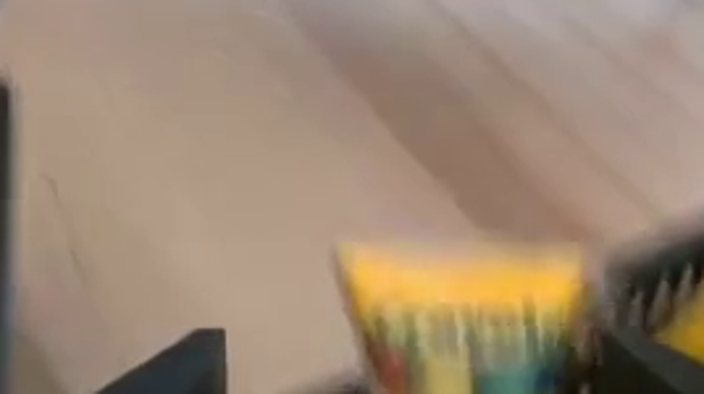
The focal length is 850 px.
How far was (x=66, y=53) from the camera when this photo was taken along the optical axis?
0.854ft

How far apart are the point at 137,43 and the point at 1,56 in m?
0.041

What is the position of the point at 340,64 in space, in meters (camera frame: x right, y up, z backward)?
(-0.004, 0.042, -0.272)

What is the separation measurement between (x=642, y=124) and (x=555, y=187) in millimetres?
46

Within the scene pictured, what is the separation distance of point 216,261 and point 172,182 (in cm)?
3.0

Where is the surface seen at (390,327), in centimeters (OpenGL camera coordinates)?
(0.4, -1.5, -9.9)

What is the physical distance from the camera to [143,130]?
0.790ft

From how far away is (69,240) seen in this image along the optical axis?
21.0 cm

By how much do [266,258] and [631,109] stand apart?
0.435ft

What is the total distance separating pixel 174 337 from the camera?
0.194 metres

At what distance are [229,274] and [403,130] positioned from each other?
0.074m

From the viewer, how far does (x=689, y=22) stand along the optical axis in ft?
1.026

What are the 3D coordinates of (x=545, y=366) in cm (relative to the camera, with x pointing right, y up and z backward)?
(2.2, -1.9, -9.7)

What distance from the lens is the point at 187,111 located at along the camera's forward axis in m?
0.248

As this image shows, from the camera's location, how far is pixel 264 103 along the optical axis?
10.03 inches

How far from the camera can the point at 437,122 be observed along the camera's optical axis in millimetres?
258

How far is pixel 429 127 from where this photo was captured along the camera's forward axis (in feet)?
0.839

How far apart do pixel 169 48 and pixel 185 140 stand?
0.140ft
